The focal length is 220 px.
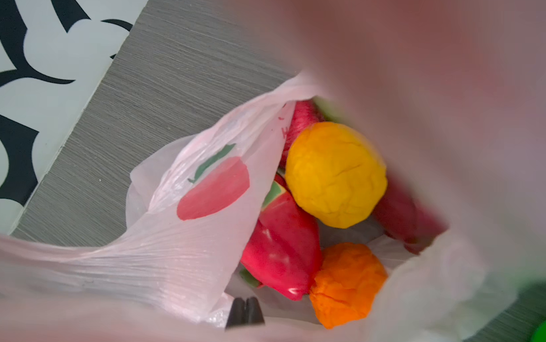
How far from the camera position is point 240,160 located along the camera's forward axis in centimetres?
14.4

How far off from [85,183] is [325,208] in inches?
13.14

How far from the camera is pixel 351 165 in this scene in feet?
0.48

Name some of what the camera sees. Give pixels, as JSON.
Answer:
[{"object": "bag", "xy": [189, 256]}]

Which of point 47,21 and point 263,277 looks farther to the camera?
point 47,21

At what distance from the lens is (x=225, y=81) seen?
307 mm

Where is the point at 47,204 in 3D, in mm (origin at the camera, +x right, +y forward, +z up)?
(-329, 291, -45)

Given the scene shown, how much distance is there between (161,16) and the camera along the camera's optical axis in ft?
1.14

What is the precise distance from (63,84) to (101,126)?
9.7 centimetres

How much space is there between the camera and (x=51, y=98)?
0.32 meters

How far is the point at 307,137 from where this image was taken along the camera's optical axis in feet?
0.52

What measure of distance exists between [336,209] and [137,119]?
30.1cm

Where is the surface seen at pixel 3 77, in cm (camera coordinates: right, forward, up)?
(-35.8, 26.4, 11.7)

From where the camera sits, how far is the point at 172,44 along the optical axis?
1.091 feet

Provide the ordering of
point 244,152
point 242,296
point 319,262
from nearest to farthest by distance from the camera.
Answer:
point 244,152
point 319,262
point 242,296

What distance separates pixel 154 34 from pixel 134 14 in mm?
79

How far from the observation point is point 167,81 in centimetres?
31.8

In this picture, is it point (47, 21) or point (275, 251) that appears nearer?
point (275, 251)
